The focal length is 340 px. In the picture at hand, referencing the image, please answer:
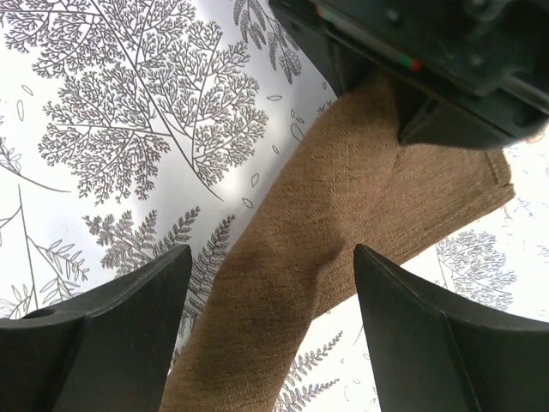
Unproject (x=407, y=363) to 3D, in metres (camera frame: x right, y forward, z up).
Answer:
(0.036, 0.090, -0.041)

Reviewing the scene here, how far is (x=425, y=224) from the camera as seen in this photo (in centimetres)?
18.5

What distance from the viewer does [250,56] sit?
0.165 m

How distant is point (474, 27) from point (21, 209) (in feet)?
0.611

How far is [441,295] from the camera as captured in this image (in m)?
0.089

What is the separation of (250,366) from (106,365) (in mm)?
82

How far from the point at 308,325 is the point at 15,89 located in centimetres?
17.2

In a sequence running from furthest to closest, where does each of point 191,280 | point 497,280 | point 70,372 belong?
point 497,280 > point 191,280 > point 70,372

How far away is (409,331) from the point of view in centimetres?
8.8

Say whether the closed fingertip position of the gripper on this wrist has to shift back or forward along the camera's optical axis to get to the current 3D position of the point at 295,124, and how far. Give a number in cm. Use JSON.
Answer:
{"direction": "forward", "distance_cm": 2.2}

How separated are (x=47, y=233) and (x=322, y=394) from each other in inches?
6.56

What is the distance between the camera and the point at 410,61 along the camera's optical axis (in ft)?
0.270

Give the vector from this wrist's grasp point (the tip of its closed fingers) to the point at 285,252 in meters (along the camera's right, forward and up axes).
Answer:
(0.006, -0.001, 0.000)

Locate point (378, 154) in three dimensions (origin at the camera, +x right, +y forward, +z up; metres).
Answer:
(0.045, 0.145, 0.024)

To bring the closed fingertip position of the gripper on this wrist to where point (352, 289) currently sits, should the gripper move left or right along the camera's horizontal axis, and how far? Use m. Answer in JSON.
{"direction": "right", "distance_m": 0.044}

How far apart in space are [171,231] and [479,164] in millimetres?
170

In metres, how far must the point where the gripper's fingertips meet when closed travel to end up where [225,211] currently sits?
0.037

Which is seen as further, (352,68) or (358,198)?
(358,198)

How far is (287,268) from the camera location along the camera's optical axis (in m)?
0.148

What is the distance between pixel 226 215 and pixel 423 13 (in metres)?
0.123

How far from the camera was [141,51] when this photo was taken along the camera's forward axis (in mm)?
157

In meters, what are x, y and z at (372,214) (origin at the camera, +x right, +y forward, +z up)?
(0.052, 0.179, -0.002)

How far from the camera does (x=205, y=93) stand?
16.3 centimetres

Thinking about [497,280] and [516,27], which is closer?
[516,27]

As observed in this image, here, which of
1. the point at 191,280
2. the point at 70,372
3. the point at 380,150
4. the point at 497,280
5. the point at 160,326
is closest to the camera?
the point at 70,372

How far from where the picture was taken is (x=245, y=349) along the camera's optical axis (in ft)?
0.478

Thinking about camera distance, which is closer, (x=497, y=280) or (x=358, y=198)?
(x=358, y=198)
